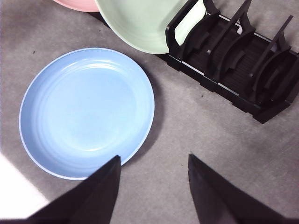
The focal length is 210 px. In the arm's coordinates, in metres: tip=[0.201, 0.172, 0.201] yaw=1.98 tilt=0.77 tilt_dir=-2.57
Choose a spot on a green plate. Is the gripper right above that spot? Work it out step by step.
Green plate: pixel (144, 23)
Where the gripper would land: (172, 181)
Error right in the image ≈ -0.031 m
Error up in the image ≈ 0.216 m
Image right, in the arm's axes = (cos(yaw), sin(yaw)) = (cos(1.98), sin(1.98)) = (-0.398, 0.917)
Image up, in the arm's axes = (-sin(yaw), cos(yaw)) = (-0.917, -0.398)
Move = error right * image right + error up * image up = -0.031 * (-0.398, 0.917) + 0.216 * (-0.917, -0.398) = (-0.186, -0.114) m
Target = tip + move = (0.201, 0.172) + (-0.186, -0.114) = (0.015, 0.058) m
Distance to move = sqrt((-0.186)^2 + (-0.114)^2) = 0.218 m
Lined up (within 0.02 m)? 0.218 >= 0.02, so no
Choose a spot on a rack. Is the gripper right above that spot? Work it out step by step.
Rack: pixel (243, 70)
Where the gripper would land: (172, 181)
Error right in the image ≈ 0.111 m
Error up in the image ≈ 0.159 m
Image right, in the arm's axes = (cos(yaw), sin(yaw)) = (cos(1.98), sin(1.98)) = (-0.398, 0.917)
Image up, in the arm's axes = (-sin(yaw), cos(yaw)) = (-0.917, -0.398)
Move = error right * image right + error up * image up = 0.111 * (-0.398, 0.917) + 0.159 * (-0.917, -0.398) = (-0.190, 0.039) m
Target = tip + move = (0.201, 0.172) + (-0.190, 0.039) = (0.011, 0.211) m
Distance to move = sqrt((-0.190)^2 + 0.039^2) = 0.194 m
Lined up (within 0.02 m)? 0.194 >= 0.02, so no
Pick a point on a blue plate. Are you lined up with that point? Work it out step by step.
Blue plate: pixel (86, 109)
Where the gripper would land: (172, 181)
Error right in the image ≈ -0.128 m
Error up in the image ≈ 0.105 m
Image right, in the arm's axes = (cos(yaw), sin(yaw)) = (cos(1.98), sin(1.98)) = (-0.398, 0.917)
Image up, in the arm's axes = (-sin(yaw), cos(yaw)) = (-0.917, -0.398)
Move = error right * image right + error up * image up = -0.128 * (-0.398, 0.917) + 0.105 * (-0.917, -0.398) = (-0.045, -0.159) m
Target = tip + move = (0.201, 0.172) + (-0.045, -0.159) = (0.156, 0.013) m
Distance to move = sqrt((-0.045)^2 + (-0.159)^2) = 0.165 m
Lined up (within 0.02 m)? 0.165 >= 0.02, so no
